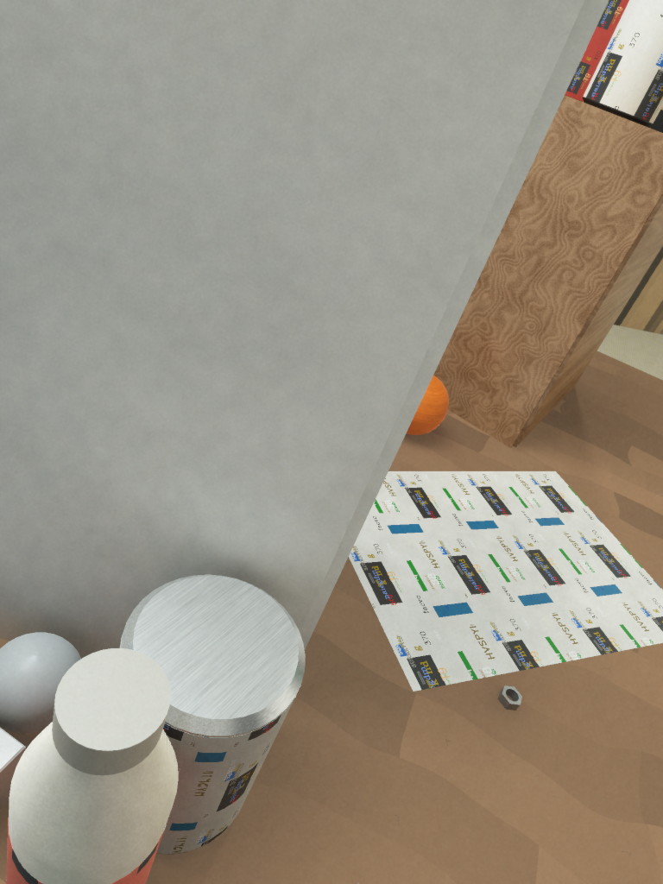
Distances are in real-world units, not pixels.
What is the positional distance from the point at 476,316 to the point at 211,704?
52.5 centimetres

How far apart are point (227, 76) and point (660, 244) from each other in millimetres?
721

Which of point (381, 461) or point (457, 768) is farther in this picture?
point (457, 768)

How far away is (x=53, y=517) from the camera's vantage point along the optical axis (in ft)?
0.923

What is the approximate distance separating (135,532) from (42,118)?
0.168 metres

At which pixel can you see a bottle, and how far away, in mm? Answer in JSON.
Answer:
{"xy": [96, 777], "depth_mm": 167}

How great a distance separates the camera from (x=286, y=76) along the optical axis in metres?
0.177

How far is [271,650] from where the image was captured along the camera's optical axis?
25.0 cm

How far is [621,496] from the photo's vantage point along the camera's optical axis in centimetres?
67.3

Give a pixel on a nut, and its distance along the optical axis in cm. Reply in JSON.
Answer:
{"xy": [512, 695], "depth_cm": 40.8}

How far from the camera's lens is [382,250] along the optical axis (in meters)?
0.201

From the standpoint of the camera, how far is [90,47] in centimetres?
17.7

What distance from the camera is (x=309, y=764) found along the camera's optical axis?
0.332 m

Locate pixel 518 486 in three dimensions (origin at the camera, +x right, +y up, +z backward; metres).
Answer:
(0.188, -0.045, -0.623)

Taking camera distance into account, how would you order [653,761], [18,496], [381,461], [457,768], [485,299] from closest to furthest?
1. [381,461]
2. [18,496]
3. [457,768]
4. [653,761]
5. [485,299]

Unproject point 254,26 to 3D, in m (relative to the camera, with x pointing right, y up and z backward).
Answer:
(-0.021, 0.115, -0.171)

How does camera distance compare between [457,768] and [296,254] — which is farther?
[457,768]

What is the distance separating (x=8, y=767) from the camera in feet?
0.848

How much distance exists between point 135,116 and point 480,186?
0.349 ft
